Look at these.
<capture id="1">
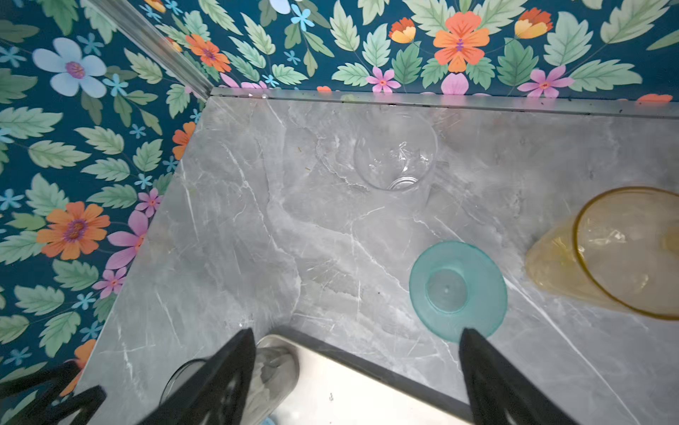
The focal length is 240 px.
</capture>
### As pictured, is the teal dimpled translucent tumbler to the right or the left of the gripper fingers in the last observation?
Right

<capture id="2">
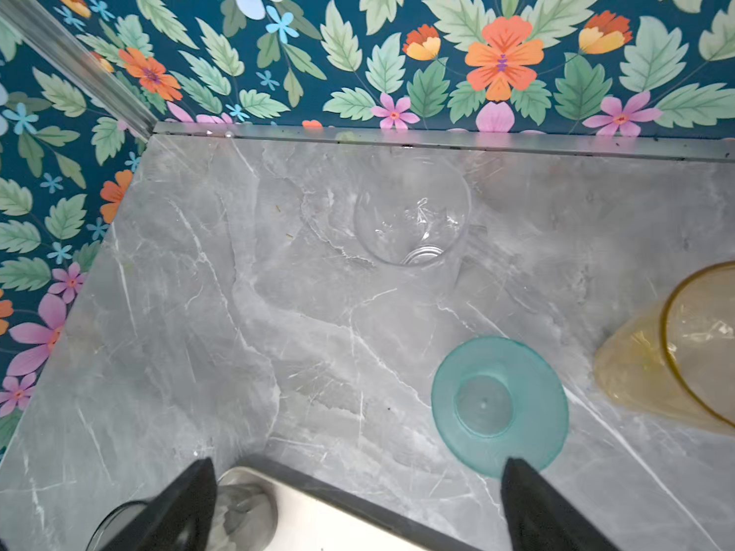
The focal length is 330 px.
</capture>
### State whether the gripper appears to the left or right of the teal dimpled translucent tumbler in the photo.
Left

